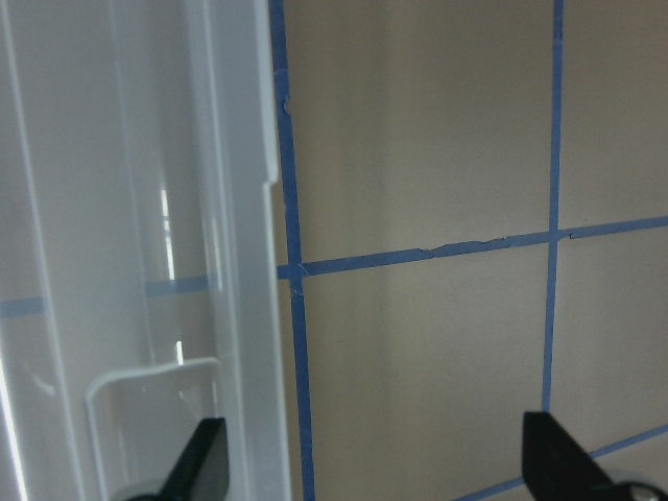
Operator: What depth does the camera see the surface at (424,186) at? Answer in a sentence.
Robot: Seen from the camera, the surface at (424,186) lies at a depth of 37.4 cm.
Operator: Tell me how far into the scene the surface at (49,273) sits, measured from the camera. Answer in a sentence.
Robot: From the viewpoint of this photo, the surface at (49,273) is 29.3 cm away.
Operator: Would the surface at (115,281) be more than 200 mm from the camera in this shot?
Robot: Yes.
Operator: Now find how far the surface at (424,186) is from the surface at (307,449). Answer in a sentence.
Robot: The distance of the surface at (307,449) from the surface at (424,186) is about 22.5 cm.
